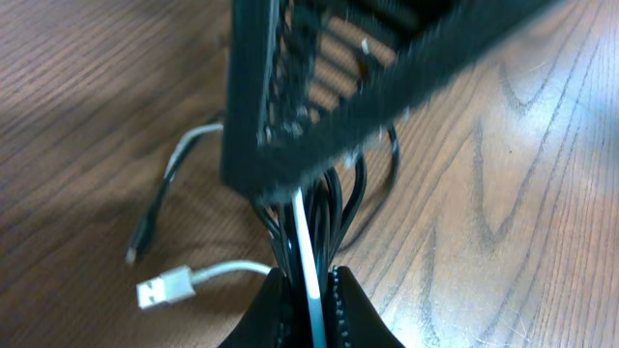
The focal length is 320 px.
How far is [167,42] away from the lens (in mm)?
242

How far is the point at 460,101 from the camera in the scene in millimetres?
287

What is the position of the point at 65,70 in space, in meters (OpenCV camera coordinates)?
(-0.172, -0.073, 0.217)

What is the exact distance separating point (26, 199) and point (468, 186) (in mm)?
306

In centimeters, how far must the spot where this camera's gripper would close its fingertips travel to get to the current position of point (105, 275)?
14.6

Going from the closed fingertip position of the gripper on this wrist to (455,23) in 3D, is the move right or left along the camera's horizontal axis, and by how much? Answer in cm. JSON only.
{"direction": "right", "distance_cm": 2.5}

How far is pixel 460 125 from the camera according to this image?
0.277 metres

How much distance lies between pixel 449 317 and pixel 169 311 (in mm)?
180

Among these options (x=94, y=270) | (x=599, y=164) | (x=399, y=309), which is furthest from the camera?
(x=599, y=164)

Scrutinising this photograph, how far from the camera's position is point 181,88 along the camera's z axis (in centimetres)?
23.1

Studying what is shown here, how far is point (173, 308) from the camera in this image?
0.180 metres

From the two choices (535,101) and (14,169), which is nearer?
(14,169)

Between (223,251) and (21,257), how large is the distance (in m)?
0.109

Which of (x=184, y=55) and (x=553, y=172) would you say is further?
(x=553, y=172)

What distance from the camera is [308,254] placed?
0.292 ft

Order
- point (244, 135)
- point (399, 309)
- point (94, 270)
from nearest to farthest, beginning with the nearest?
point (244, 135) → point (94, 270) → point (399, 309)

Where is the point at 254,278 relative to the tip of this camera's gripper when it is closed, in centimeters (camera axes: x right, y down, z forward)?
(-3.4, 3.2, 10.1)

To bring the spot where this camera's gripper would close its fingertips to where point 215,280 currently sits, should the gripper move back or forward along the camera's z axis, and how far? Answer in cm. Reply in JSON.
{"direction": "forward", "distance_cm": 9.5}

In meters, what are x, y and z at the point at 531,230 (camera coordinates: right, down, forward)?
(0.180, 0.046, 0.254)

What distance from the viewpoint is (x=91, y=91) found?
0.215 m

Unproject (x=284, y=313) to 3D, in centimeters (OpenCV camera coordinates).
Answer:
(-0.6, 3.3, 7.4)

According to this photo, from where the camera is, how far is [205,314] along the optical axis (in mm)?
183

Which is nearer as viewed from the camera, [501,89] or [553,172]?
[553,172]

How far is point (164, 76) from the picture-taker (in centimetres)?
23.1

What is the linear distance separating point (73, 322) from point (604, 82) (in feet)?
1.699

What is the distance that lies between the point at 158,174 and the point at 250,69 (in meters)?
0.164

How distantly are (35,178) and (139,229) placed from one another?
0.230 feet
